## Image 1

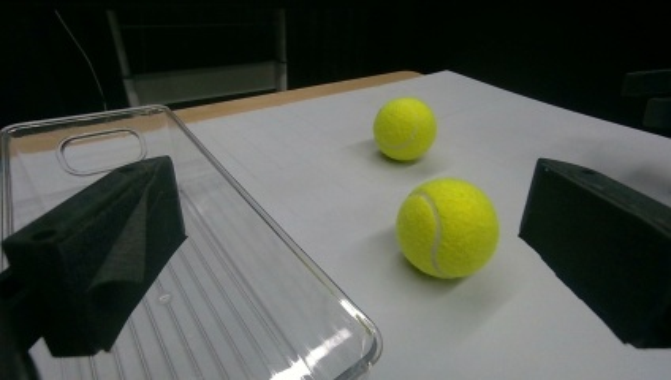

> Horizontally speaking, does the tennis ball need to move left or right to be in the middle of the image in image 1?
left
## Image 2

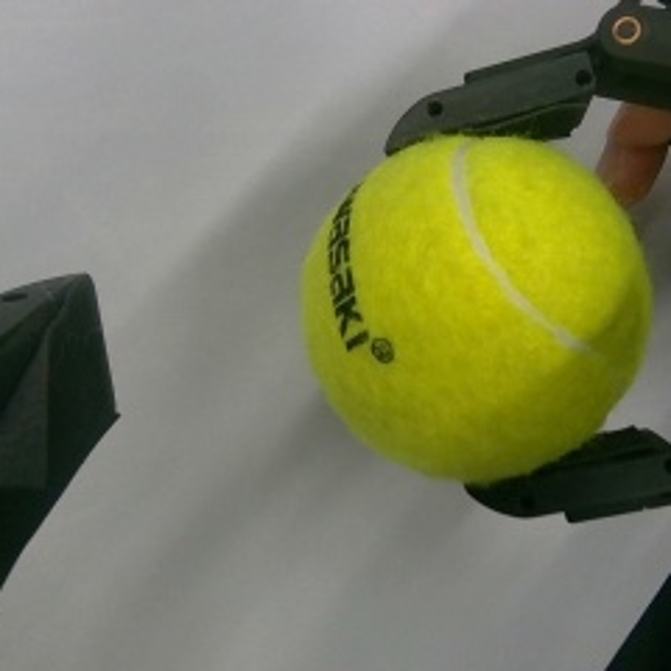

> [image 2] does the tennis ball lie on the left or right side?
right
